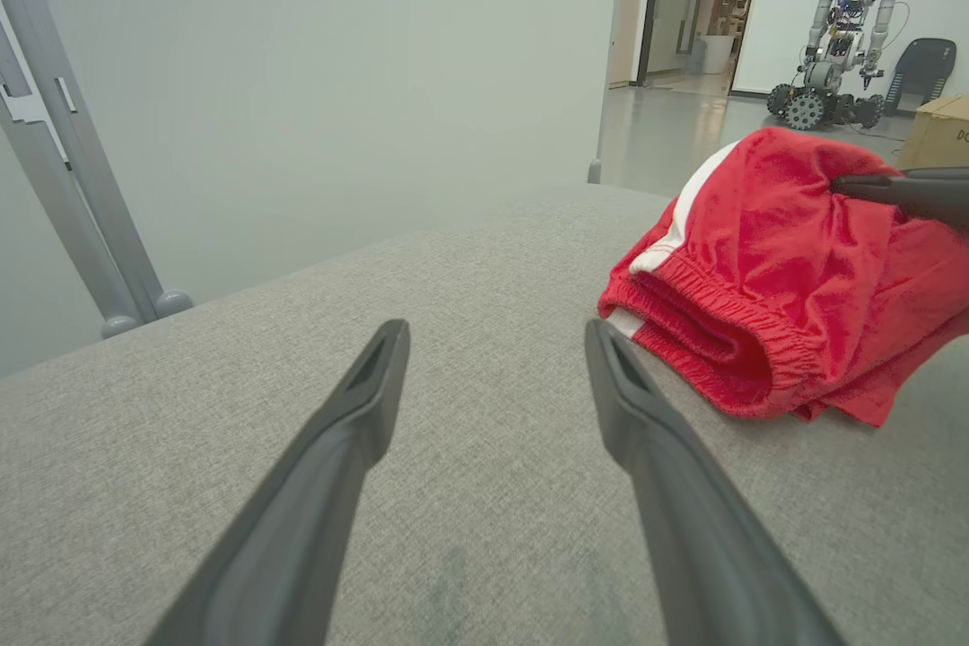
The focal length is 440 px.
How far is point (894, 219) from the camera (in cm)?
20.9
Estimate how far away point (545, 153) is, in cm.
101.9
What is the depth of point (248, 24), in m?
0.530
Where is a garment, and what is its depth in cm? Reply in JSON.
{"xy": [771, 278], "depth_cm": 21.6}
